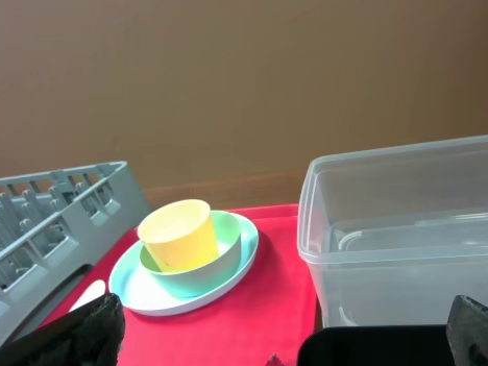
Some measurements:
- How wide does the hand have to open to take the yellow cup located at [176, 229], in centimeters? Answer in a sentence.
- The real-world width of the yellow cup located at [176, 229] is close to 6.7 cm.
